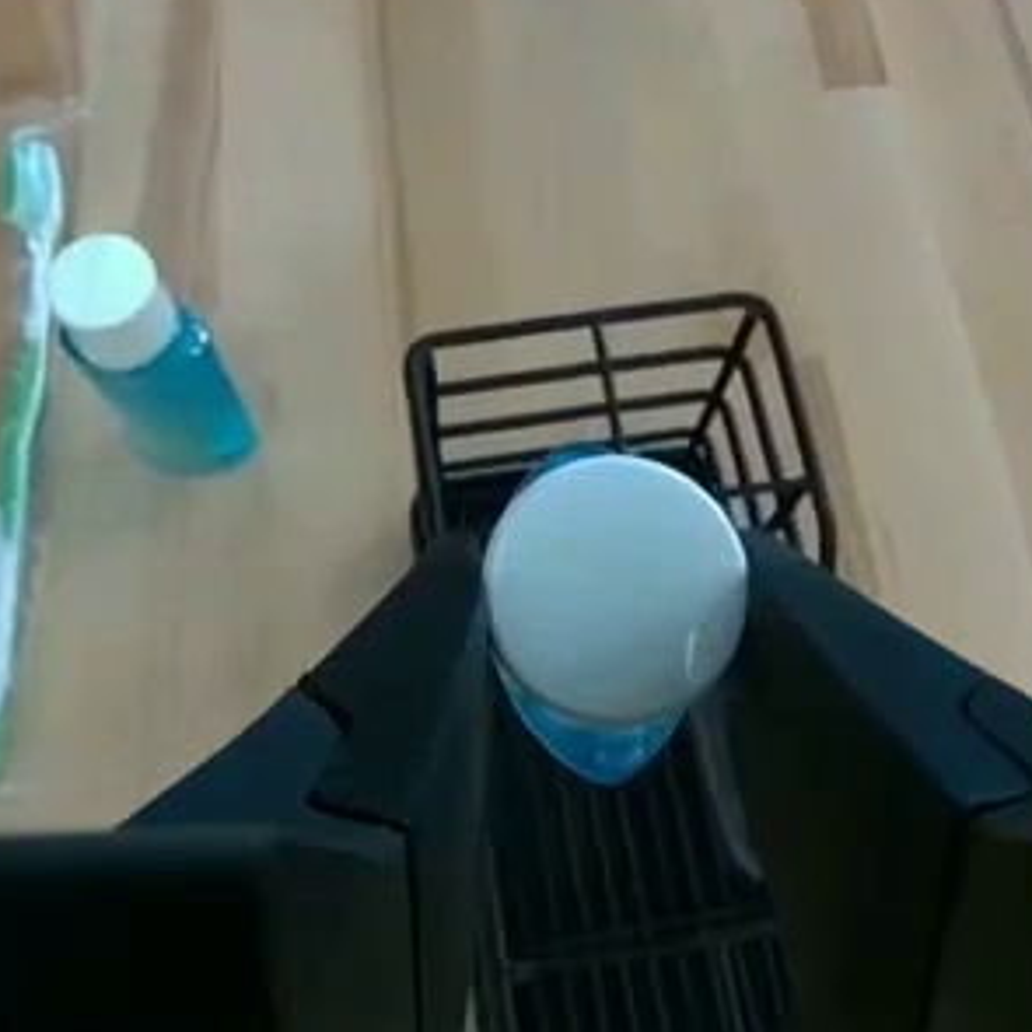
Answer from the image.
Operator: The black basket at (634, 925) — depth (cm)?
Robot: 26.1 cm
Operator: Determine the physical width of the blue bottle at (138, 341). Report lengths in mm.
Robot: 27 mm
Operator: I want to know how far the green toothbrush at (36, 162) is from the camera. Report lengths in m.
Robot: 0.340 m
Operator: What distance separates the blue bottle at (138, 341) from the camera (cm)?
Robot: 24.4 cm
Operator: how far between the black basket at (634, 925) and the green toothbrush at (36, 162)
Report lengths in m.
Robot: 0.268 m
